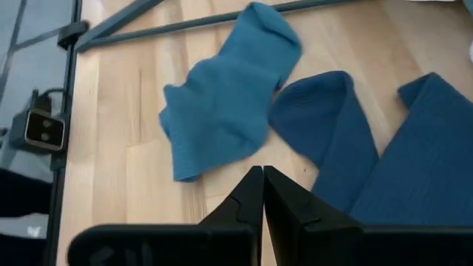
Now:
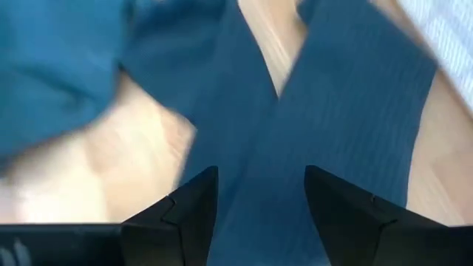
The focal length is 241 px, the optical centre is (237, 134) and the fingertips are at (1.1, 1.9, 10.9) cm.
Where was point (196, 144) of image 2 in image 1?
[318, 182]
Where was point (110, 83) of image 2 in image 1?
[262, 132]
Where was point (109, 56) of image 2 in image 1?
[263, 116]
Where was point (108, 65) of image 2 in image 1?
[263, 122]
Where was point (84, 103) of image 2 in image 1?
[246, 143]
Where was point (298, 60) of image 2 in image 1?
[397, 132]
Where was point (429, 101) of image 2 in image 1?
out of view
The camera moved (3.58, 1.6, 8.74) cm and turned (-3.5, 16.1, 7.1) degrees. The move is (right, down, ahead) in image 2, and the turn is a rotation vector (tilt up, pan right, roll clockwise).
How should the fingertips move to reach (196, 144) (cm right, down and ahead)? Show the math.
Same point in image 1: (318, 182)
Lens distortion: small
With the camera's turn undone = (318, 182) rotated by (3.5, -16.1, -7.1) degrees = (251, 159)
Shift in x = 251 − 196 = 55 px
Pixels from centre = 251 − 237 = 14 px
Depth = (focal length × move right − pixels from centre × move ahead) ÷ shift = (241 × 3.58 − 14 × 8.74) ÷ 55 = (862.78 − 122.36) ÷ 55 = 740.42 ÷ 55 = 13.5 cm
Right of the camera = (x − centre x) × depth ÷ focal length = (196 − 237) × 13.5 ÷ 241 = -2.3 cm
Down from the camera = (y − centre y) × depth ÷ focal length = (144 − 134) × 13.5 ÷ 241 = 0.6 cm
Offset = (right, down, depth) − fingertips = (-2.3, 0.6, 13.5) − (1.1, 1.9, 10.9) = (-3.4, -1.3, 2.6) cm
Between the fingers? no
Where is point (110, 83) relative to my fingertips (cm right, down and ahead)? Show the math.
Same point in image 1: (262, 132)
Lens distortion: small
With the camera's turn undone = (262, 132) rotated by (3.5, -16.1, -7.1) degrees = (192, 118)
Shift in x = 192 − 110 = 82 px
Pixels from centre = 192 − 237 = -45 px
Depth = (focal length × move right − pixels from centre × move ahead) ÷ shift = (241 × 3.58 − (-45) × 8.74) ÷ 82 = (862.78 − (-393.3)) ÷ 82 = 1256.08 ÷ 82 = 15.3 cm
Right of the camera = (x − centre x) × depth ÷ focal length = (110 − 237) × 15.3 ÷ 241 = -8.1 cm
Down from the camera = (y − centre y) × depth ÷ focal length = (83 − 134) × 15.3 ÷ 241 = -3.2 cm
Offset = (right, down, depth) − fingertips = (-8.1, -3.2, 15.3) − (1.1, 1.9, 10.9) = (-9.2, -5.1, 4.4) cm
Between the fingers? no
